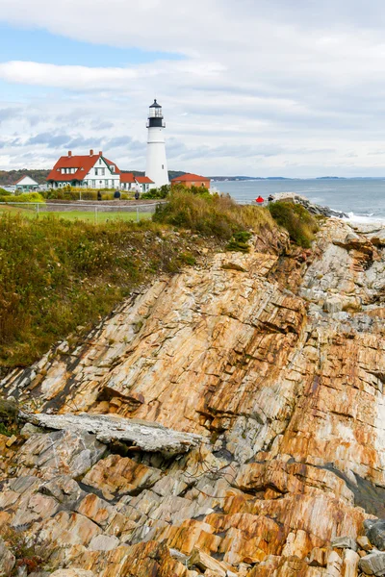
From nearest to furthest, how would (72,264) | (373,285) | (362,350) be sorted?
(362,350) → (72,264) → (373,285)

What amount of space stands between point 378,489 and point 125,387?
5977 mm

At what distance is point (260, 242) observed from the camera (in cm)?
2194

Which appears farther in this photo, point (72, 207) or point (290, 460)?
point (72, 207)

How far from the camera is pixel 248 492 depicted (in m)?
9.84

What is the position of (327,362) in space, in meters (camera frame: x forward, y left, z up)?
(13.89, -3.57, -1.94)

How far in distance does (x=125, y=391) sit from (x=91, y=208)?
51.0ft

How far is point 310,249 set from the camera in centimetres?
2541

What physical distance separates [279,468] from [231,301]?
654cm

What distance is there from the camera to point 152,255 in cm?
1891

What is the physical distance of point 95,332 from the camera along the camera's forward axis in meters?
15.2

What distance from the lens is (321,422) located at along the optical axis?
11.9 meters

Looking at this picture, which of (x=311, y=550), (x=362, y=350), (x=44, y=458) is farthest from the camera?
(x=362, y=350)

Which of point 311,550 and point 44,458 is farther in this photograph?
point 44,458

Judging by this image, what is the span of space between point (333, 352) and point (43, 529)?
351 inches

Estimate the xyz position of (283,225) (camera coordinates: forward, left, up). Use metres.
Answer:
(26.25, -4.54, 3.15)

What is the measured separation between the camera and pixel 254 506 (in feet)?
29.0

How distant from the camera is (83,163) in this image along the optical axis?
2485 inches

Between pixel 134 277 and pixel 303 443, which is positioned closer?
pixel 303 443

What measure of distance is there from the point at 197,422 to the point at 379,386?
4681mm

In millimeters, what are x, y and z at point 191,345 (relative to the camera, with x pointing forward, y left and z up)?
(14141, 39, -1540)

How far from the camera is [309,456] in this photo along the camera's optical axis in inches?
427

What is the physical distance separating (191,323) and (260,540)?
299 inches
